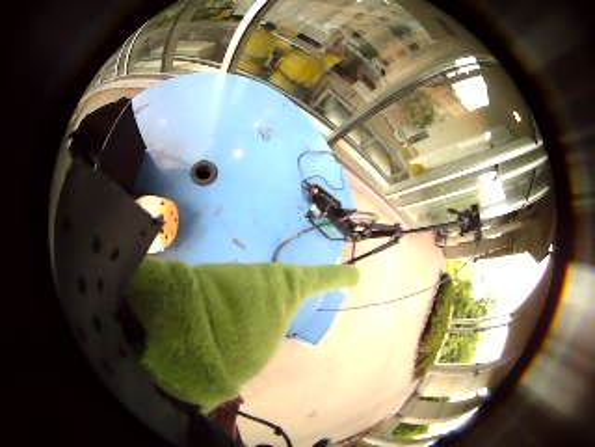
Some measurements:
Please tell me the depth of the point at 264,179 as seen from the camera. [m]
0.419 meters
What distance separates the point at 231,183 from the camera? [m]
0.365 meters
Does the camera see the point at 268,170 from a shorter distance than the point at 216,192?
nope
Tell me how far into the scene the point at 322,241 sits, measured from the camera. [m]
0.477 meters
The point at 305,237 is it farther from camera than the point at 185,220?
yep
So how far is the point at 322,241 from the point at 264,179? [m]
0.278 meters
